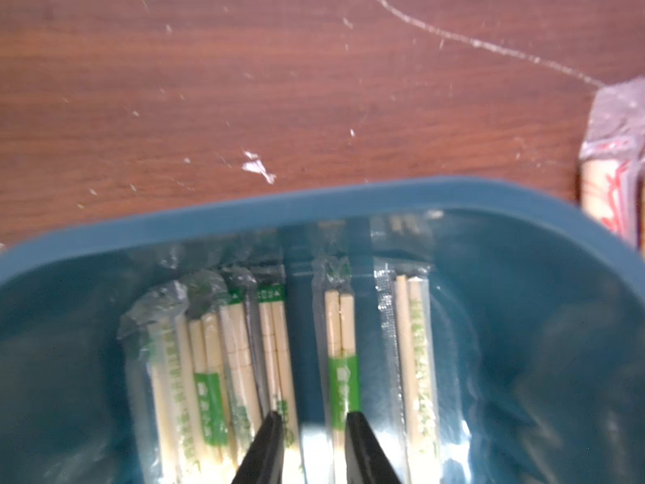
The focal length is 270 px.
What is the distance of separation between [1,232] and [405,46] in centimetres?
18.6

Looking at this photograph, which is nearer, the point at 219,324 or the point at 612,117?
the point at 219,324

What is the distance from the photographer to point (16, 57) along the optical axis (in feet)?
0.38

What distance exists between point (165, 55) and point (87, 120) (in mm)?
42

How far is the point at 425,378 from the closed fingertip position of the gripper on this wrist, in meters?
0.04

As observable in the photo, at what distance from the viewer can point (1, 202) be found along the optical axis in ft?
0.37

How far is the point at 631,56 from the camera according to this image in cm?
11.7

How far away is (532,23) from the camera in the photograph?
11.7 centimetres

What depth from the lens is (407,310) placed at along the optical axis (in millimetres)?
100

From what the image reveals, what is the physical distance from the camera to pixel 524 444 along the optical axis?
0.290 feet

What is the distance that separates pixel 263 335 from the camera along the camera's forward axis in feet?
0.31

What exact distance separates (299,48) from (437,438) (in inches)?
6.04

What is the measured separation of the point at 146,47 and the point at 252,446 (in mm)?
147

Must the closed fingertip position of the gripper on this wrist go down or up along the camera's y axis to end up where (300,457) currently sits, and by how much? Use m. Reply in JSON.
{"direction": "down", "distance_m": 0.018}

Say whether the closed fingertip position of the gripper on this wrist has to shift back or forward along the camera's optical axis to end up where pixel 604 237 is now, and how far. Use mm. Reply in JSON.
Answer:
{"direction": "back", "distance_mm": 42}

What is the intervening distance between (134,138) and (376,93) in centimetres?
10.3

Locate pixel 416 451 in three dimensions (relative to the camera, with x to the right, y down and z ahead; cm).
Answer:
(3.5, 7.4, 9.9)

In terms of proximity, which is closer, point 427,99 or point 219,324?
point 219,324

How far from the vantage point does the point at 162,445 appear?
0.293ft

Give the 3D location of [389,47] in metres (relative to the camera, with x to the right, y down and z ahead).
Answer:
(0.027, -0.073, 0.117)

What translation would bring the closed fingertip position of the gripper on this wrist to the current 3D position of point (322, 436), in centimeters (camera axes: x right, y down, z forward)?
(0.4, 1.1, 0.6)

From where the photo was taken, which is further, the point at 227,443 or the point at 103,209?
the point at 103,209

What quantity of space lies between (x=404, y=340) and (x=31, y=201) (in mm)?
165

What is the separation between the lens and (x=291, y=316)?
3.87 inches

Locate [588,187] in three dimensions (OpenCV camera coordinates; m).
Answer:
(0.103, -0.019, 0.112)
